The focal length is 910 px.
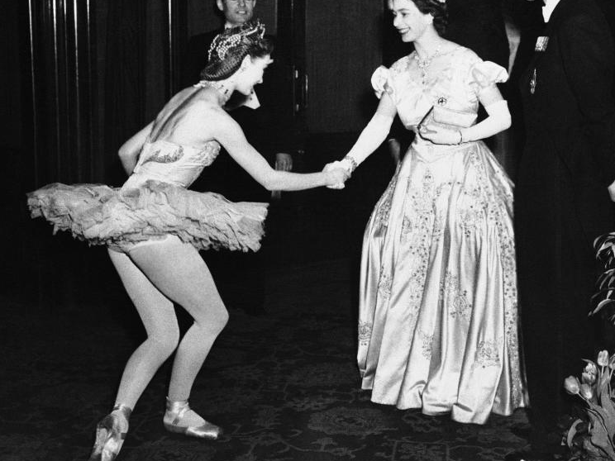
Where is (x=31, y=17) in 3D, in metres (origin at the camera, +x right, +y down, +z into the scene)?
(-1.61, -1.25, 5.35)

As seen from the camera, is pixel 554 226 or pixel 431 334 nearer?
pixel 554 226

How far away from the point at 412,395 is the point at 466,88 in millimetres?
1273

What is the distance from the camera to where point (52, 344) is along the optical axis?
4862 millimetres

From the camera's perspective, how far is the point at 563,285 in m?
3.13

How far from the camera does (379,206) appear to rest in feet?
12.8

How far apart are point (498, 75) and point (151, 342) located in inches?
66.4

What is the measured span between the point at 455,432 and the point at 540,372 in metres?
0.50

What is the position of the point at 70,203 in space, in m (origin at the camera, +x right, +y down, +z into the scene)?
(-0.83, -0.09, 3.20)

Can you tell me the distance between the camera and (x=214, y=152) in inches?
132

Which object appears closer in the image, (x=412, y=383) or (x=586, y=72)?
(x=586, y=72)

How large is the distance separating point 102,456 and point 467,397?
4.61 ft

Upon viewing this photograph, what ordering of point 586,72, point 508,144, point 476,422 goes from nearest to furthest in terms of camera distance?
1. point 586,72
2. point 476,422
3. point 508,144

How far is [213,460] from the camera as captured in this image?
3.31 metres

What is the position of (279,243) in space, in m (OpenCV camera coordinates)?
(-0.20, 0.09, 6.69)

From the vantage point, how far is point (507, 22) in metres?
5.13

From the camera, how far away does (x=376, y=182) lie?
6.77 m

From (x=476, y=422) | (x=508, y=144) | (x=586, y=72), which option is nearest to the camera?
(x=586, y=72)

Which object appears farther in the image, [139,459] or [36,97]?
[36,97]

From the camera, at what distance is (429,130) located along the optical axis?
3556 millimetres

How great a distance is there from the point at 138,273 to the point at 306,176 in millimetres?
714

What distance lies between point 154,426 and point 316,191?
10.8 ft

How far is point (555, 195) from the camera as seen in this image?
311 centimetres
